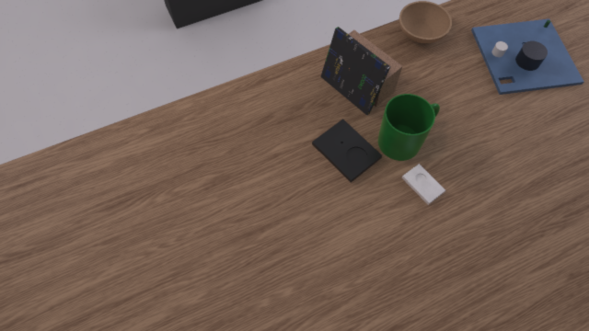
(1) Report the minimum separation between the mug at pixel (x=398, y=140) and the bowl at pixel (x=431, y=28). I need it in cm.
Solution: 18.1 cm
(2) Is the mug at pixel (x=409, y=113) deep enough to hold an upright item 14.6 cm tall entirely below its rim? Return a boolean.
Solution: false
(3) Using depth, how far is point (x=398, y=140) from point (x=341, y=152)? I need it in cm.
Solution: 10.8 cm
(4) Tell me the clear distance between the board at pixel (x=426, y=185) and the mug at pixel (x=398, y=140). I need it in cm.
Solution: 1.8 cm
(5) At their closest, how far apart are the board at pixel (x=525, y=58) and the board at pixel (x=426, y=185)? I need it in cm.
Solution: 24.2 cm
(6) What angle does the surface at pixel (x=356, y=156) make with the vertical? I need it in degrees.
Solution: 90 degrees
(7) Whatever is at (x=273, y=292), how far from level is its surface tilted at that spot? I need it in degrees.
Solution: 0 degrees
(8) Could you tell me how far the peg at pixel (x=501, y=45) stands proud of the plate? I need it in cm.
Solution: 2.0 cm
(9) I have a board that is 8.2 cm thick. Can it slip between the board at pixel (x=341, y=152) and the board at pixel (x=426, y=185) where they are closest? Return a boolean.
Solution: false
